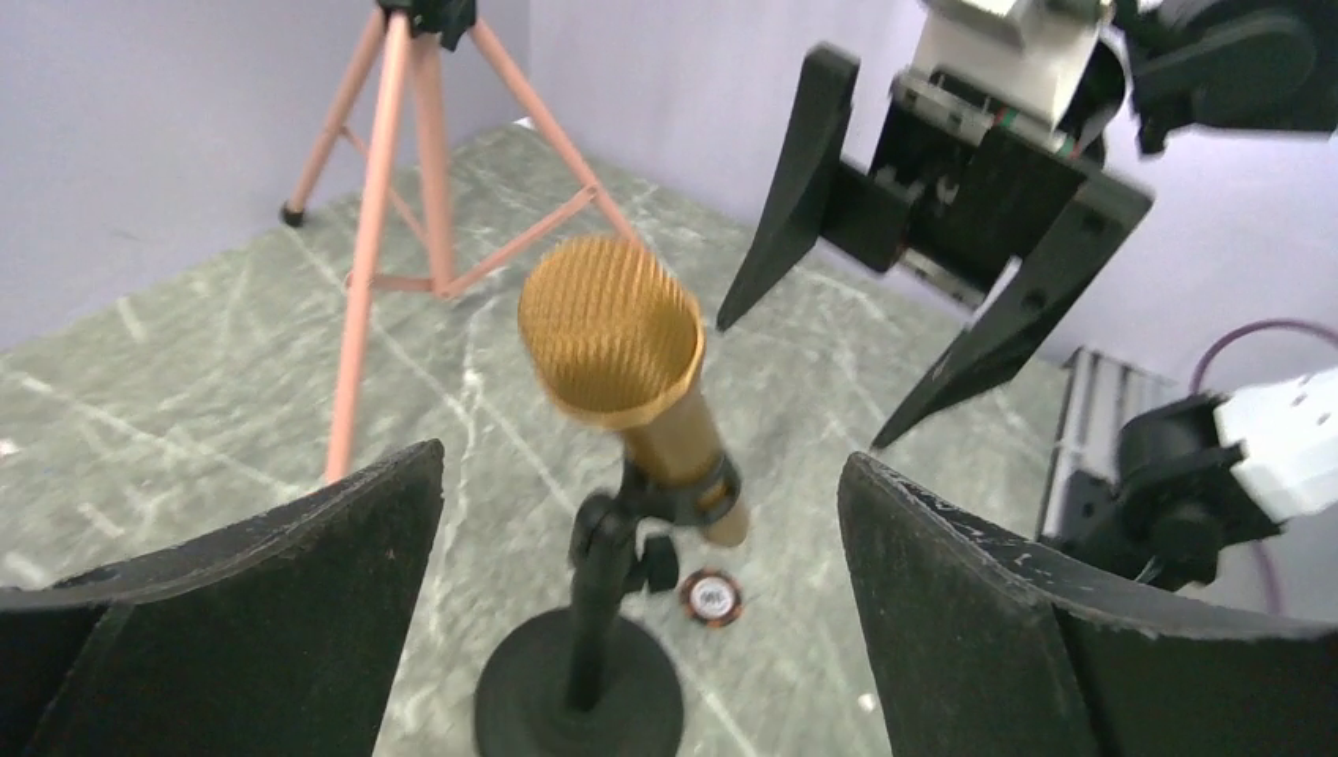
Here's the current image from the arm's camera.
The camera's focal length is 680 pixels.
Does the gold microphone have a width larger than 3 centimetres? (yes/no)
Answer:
Yes.
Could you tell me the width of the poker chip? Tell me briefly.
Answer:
4.0 centimetres wide.
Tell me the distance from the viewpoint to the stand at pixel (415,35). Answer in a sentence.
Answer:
I'd say 38.9 centimetres.
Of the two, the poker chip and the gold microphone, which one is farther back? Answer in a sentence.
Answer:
The poker chip is further.
